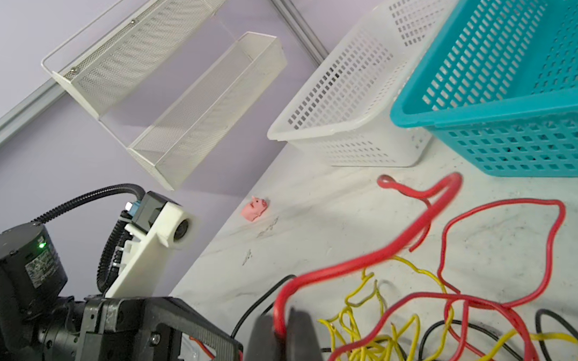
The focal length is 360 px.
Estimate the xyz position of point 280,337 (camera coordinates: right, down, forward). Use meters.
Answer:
(-0.002, 0.033, 0.088)

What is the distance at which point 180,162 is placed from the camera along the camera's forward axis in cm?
60.3

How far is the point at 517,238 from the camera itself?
0.299 meters

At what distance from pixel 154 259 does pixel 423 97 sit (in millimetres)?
285

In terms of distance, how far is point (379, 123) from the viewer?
37.6 cm

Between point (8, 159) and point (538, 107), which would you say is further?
point (8, 159)

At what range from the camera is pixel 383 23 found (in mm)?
662

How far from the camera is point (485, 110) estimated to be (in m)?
0.251

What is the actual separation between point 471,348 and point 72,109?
2.233 feet

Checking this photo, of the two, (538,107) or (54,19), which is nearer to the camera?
(538,107)

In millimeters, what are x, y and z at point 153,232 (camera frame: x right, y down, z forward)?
(-114, 39, 309)

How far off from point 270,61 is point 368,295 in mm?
452

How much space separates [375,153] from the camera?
44.1 centimetres

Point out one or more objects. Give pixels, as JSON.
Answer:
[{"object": "red cable", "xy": [367, 256]}]

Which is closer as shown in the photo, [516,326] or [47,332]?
[516,326]

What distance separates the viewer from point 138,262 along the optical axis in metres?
0.306

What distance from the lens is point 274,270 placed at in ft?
1.667

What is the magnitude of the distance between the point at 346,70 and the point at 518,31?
0.281 meters
